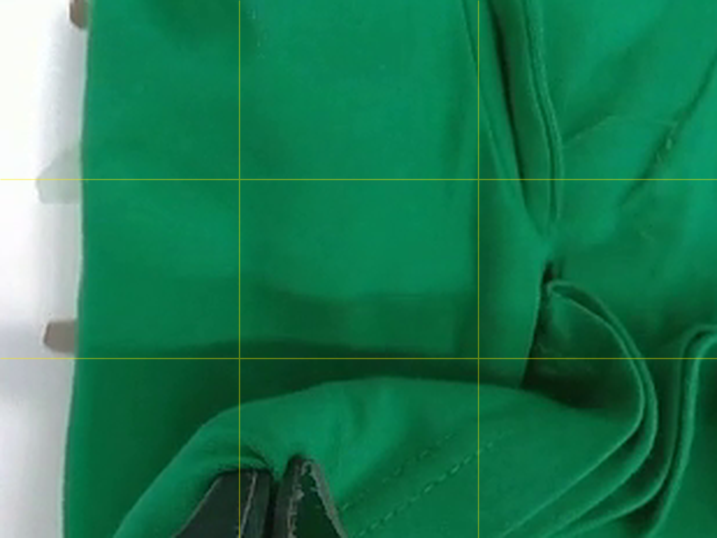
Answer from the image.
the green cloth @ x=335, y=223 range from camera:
18.1 cm
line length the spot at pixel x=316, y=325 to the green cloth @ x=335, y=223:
2.2 cm
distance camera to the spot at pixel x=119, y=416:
17.8 cm
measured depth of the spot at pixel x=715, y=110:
21.7 cm
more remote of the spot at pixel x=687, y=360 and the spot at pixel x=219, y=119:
the spot at pixel x=687, y=360
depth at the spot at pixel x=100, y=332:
17.3 cm
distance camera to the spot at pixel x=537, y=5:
18.1 cm
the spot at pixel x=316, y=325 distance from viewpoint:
18.6 cm
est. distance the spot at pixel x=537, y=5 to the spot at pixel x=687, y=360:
8.4 cm
